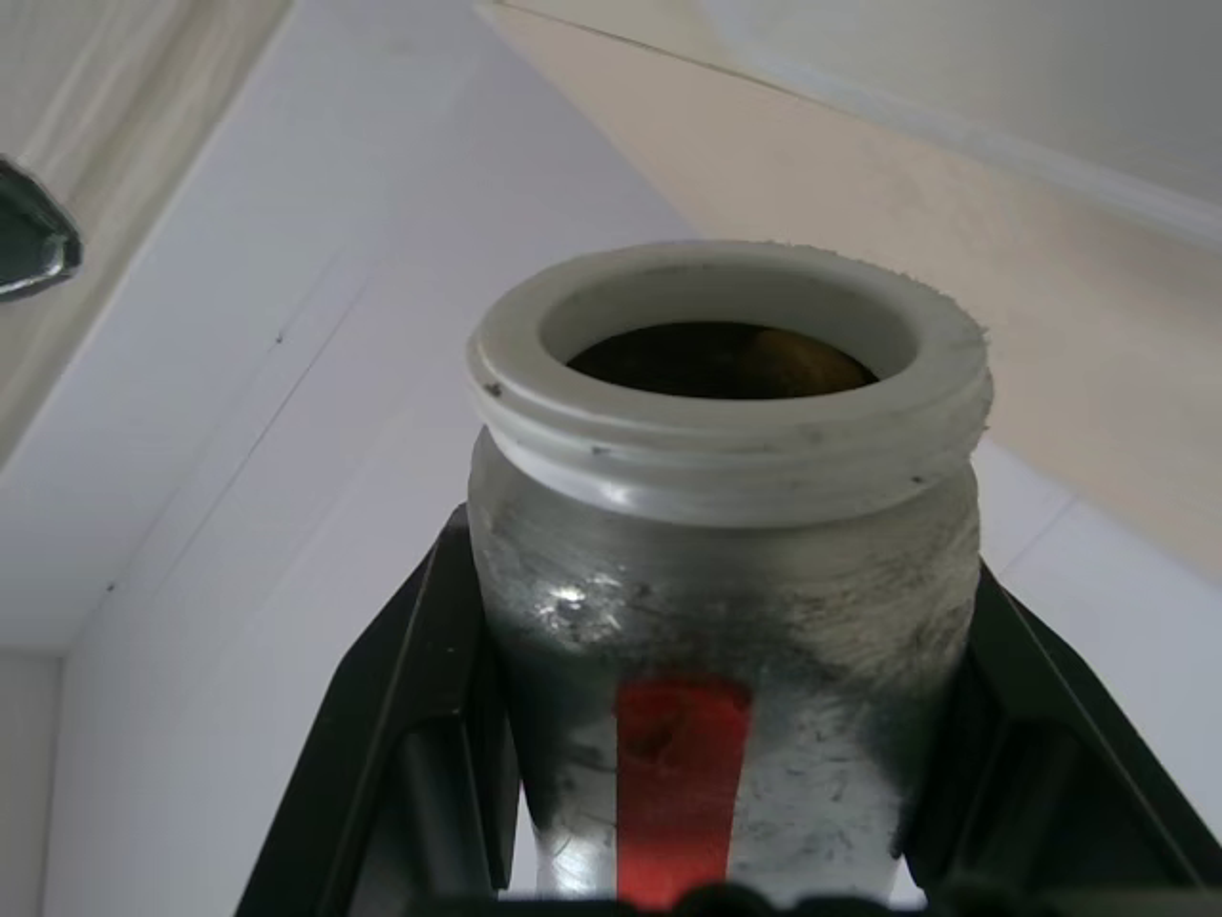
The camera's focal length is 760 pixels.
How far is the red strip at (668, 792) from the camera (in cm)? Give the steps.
True span ≈ 1.0 cm
Opposite edges: (617, 792), (736, 792)
Span in the image = 736 − 617 = 119 px
Depth = focal length × true span / span in the image = 760 × 1.0 / 119 = 6.4 cm
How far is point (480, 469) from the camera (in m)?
0.07
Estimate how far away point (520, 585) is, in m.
0.06
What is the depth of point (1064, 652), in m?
0.07
